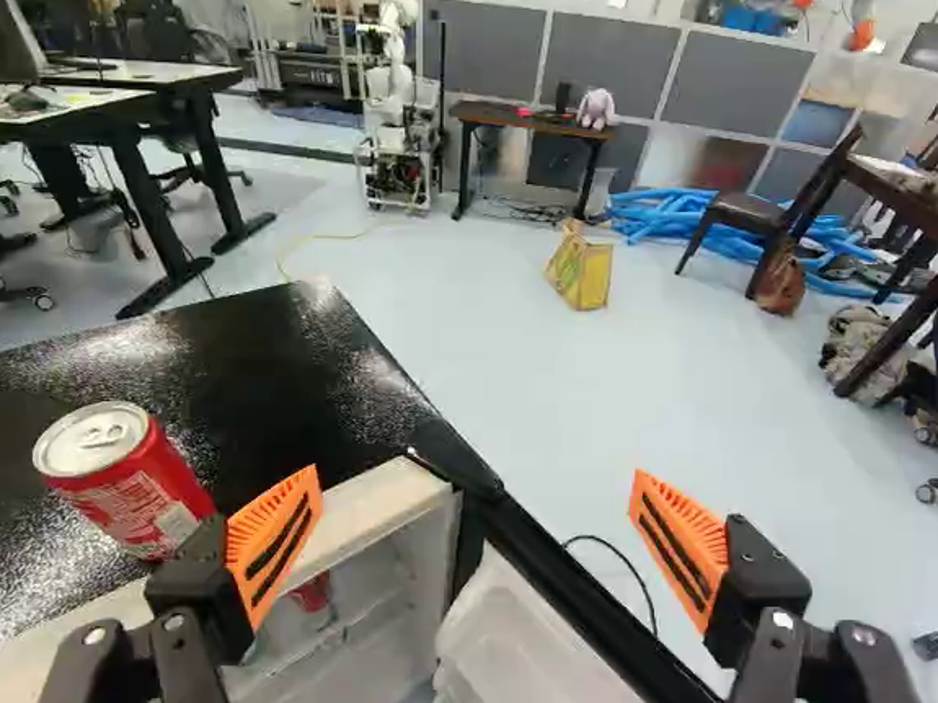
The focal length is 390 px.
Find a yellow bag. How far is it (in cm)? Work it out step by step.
Pixel: (578, 271)
Edge pixels: (569, 304), (591, 243)
Apparent size = sqrt((591 - 569)**2 + (304 - 243)**2) = 65 px
True size ~ 32.5 cm
Depth = focal length * true size / apparent size = 390 * 32.5 / 65 = 195.0 cm
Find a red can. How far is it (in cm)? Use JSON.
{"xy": [106, 455], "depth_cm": 20.7}
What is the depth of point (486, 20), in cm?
252.7
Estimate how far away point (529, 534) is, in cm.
31.1
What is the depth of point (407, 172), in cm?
265.5
